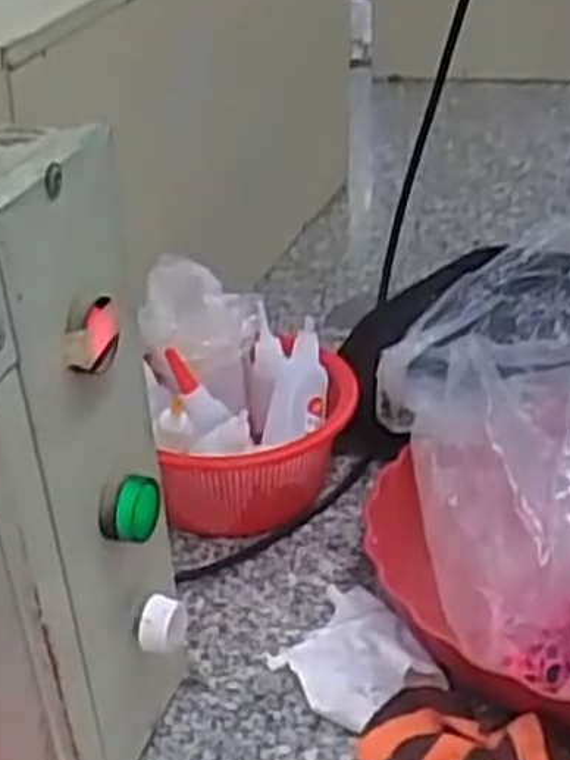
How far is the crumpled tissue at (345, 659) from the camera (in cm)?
55.6
